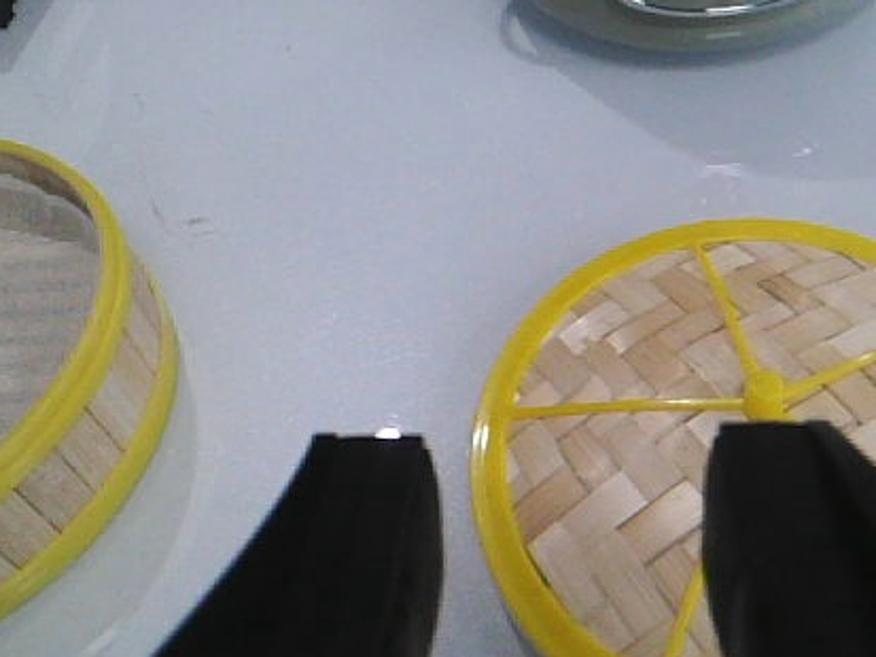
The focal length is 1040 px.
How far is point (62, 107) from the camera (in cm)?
57.8
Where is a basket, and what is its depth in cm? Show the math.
Position in the image: (24, 325)
Edge pixels: (26, 147), (26, 598)
Span in the image = 598 - 147 = 451 px
True span ≈ 18.9 cm
Distance from the camera = focal length · true span / span in the image = 1040 · 18.9 / 451 = 43.6 cm
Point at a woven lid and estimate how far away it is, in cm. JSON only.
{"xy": [696, 329], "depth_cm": 40.8}
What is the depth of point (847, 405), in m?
0.38
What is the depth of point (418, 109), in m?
0.56
